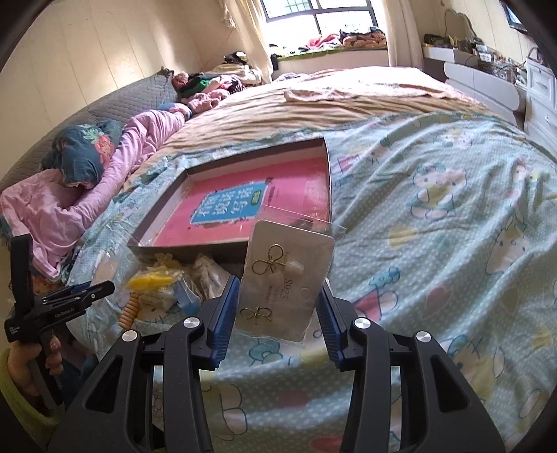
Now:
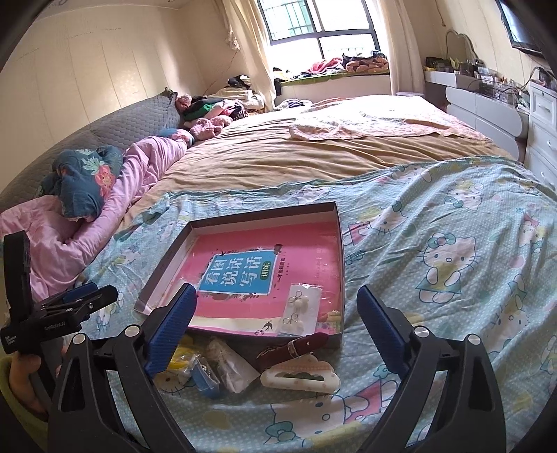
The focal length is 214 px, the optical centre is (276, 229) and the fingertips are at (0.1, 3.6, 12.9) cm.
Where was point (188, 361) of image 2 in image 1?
[171, 276]
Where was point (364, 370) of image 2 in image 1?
[358, 280]
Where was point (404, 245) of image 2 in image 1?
[392, 169]
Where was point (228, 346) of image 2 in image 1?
[214, 261]
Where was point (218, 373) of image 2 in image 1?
[201, 287]
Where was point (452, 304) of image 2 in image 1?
[447, 220]
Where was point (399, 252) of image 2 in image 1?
[387, 174]
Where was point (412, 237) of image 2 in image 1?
[400, 164]
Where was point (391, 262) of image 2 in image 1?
[380, 182]
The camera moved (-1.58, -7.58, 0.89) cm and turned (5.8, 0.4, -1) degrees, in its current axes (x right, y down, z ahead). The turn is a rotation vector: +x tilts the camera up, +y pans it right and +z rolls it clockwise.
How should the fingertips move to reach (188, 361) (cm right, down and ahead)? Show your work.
In image 1: (171, 276)
Lens distortion: too large to triangulate
Estimated depth ≈ 18.8 cm
Right of the camera ≈ -9.7 cm
Down from the camera ≈ 14.4 cm
From the fingertips = (right, down, depth) - fingertips = (-9.7, 14.4, 18.8) - (0.1, 3.6, 12.9) = (-9.8, 10.8, 5.9) cm
Between the fingers? no
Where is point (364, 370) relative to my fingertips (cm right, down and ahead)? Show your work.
In image 1: (358, 280)
Lens distortion: too large to triangulate
Estimated depth ≈ 16.8 cm
Right of the camera ≈ 8.9 cm
Down from the camera ≈ 14.2 cm
From the fingertips = (right, down, depth) - fingertips = (8.9, 14.2, 16.8) - (0.1, 3.6, 12.9) = (8.8, 10.6, 3.9) cm
Between the fingers? no
